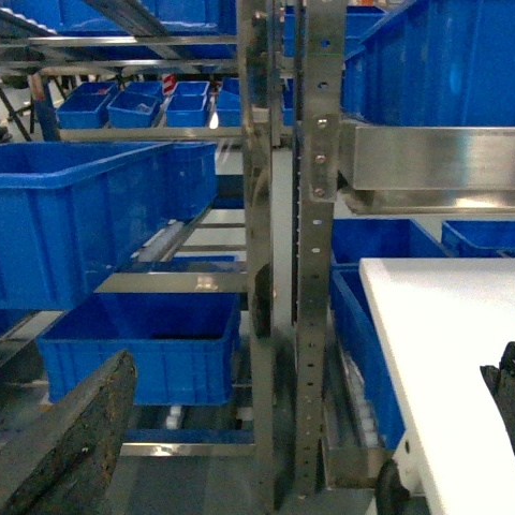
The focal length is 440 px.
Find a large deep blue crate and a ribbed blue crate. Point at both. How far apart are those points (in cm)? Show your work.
Large deep blue crate: pixel (354, 327), depth ≈ 92.3 cm
Ribbed blue crate: pixel (171, 374), depth ≈ 96.0 cm
Gap across the image ≈ 41.4 cm
Depth gap = 96.0 - 92.3 = 3.7 cm
Distance = √(gap across the image² + depth gap²) = √(41.4² + 3.7²) = 41.6 cm
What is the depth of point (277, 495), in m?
1.065
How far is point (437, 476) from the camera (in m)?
0.315
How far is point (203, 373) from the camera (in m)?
0.958
